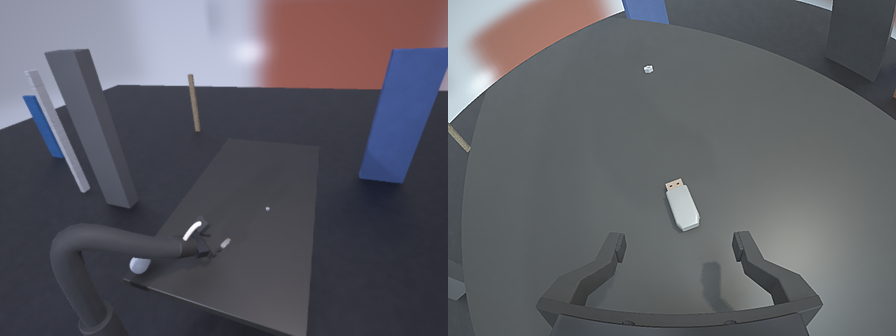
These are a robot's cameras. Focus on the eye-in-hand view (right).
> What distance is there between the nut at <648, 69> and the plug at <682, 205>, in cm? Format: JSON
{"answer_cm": 24.6}
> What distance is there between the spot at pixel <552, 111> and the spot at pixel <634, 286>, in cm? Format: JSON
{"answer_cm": 30.7}
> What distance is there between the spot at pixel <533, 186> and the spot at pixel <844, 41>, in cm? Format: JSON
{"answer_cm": 208.9}
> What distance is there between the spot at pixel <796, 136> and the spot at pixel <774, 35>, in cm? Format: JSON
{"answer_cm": 223.4}
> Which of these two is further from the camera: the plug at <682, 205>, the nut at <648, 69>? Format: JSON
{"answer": "nut"}
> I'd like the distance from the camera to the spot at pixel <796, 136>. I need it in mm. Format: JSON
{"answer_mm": 200}
